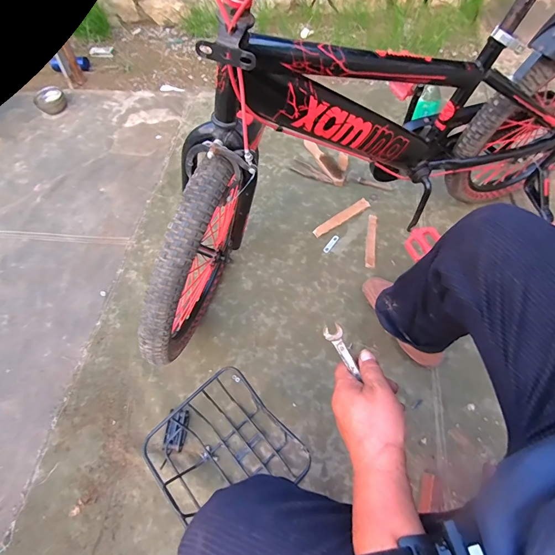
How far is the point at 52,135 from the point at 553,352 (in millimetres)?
1678

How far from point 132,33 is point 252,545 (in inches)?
89.32

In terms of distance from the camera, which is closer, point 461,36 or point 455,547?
point 455,547

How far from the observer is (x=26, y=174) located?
1.262m

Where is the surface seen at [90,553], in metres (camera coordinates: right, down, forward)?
(-0.377, 0.556, 0.692)

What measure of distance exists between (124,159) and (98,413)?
90.4 cm

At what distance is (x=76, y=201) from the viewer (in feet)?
3.892

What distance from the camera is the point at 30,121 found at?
1.421m

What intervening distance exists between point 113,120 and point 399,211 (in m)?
1.185

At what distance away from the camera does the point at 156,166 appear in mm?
1241

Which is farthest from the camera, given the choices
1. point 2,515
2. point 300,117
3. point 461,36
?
point 461,36

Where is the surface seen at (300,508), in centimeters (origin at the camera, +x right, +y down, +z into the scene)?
(2.3, 22.4, 33.3)

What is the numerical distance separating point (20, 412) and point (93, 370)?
0.601ft

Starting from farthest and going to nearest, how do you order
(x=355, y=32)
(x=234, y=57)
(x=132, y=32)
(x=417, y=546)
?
(x=132, y=32) > (x=355, y=32) > (x=234, y=57) > (x=417, y=546)

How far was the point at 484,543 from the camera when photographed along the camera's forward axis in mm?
286

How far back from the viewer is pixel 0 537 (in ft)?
2.307

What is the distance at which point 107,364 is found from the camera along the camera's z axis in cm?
88.0

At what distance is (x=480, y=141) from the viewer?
2.436ft

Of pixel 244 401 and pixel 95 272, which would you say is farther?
pixel 95 272

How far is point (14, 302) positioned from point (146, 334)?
2.318 ft

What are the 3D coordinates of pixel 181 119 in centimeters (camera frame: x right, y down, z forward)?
(-38.1, -62.9, 136.6)

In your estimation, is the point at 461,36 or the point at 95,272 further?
the point at 461,36

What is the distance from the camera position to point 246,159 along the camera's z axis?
50.1cm
